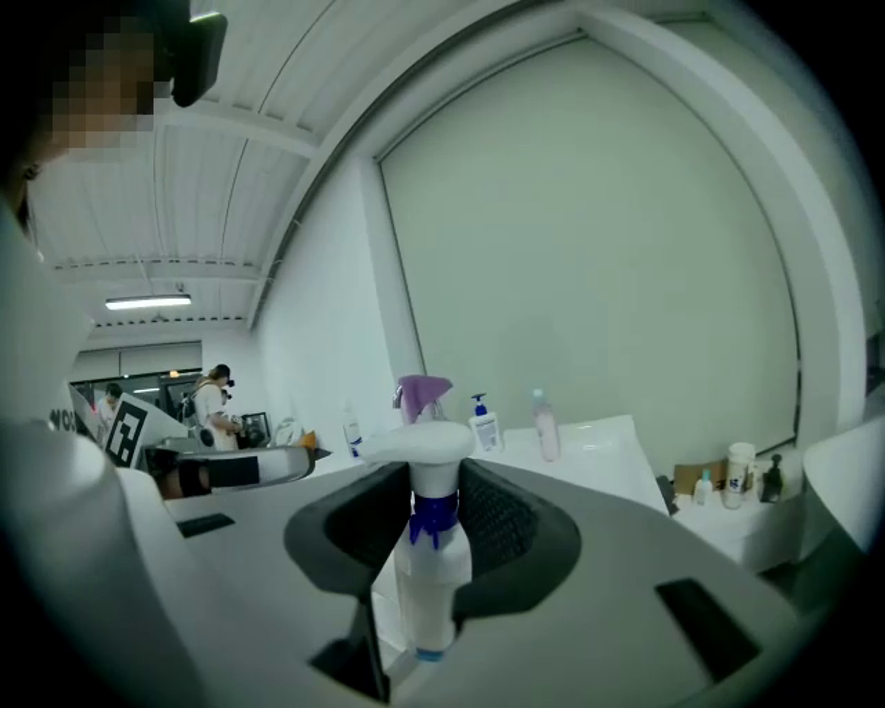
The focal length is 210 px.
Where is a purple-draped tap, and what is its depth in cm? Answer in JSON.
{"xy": [423, 393], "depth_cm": 59.4}
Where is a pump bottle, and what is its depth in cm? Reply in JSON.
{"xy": [486, 423], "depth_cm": 52.7}
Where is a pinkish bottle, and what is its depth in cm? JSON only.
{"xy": [545, 426], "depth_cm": 43.9}
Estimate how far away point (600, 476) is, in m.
0.31
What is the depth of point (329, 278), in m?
1.16
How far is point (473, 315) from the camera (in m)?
0.82
